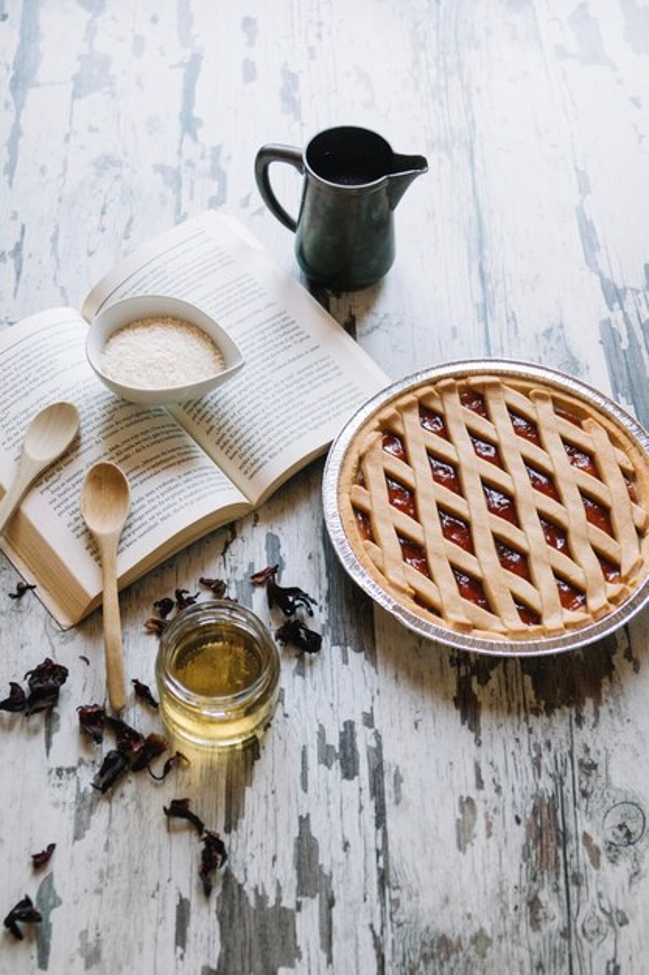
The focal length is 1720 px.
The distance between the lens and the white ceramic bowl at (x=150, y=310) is 4 ft.
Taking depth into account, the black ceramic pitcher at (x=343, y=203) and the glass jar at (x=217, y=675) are 1 ft apart.
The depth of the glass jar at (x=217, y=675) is 4 ft.
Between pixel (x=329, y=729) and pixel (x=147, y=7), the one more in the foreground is pixel (x=329, y=729).
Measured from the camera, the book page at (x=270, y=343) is 4 ft away.
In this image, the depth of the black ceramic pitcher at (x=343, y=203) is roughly 4 ft.
